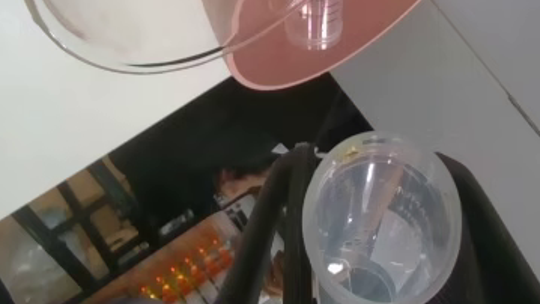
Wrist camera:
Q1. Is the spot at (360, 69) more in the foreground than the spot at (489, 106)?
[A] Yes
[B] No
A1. B

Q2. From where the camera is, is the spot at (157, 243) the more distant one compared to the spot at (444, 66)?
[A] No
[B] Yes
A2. B

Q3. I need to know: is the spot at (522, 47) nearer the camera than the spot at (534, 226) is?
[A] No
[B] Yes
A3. B

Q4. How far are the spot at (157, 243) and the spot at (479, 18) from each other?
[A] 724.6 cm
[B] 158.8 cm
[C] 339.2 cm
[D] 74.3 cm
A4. D

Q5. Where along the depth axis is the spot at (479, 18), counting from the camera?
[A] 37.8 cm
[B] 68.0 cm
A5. A

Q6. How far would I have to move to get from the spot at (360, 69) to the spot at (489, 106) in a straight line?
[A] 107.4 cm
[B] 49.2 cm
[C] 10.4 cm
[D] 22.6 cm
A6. D

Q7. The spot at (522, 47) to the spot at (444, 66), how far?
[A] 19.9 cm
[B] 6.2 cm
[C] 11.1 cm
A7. C

